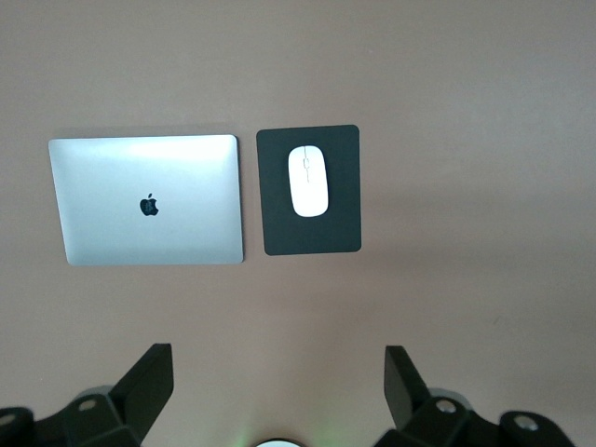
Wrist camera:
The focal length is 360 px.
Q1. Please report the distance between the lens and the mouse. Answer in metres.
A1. 0.563

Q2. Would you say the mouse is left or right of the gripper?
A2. right

